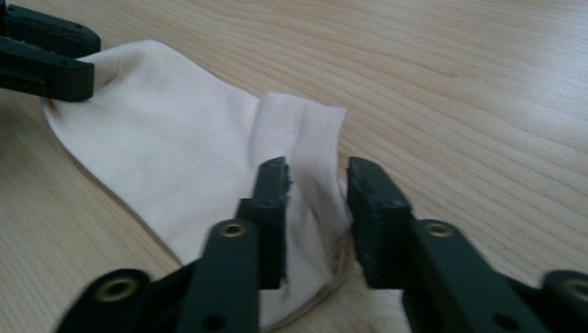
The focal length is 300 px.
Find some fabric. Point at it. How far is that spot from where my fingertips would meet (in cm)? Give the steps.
Where the fingertips would meet: at (317, 183), depth ≈ 11.2 cm
Fabric: at (172, 135), depth ≈ 15.3 cm
Forward = object depth − fingertip depth = 15.3 − 11.2 = 4.1 cm
Right of the fingertips ≈ -7.0 cm
Down from the fingertips ≈ -2.2 cm
Total distance = √(forward² + right² + down²) = √(4.1² + (-7.0)² + (-2.2)²) = 8.4 cm
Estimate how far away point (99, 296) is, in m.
0.054
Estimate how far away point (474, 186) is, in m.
0.127
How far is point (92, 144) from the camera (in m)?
0.161
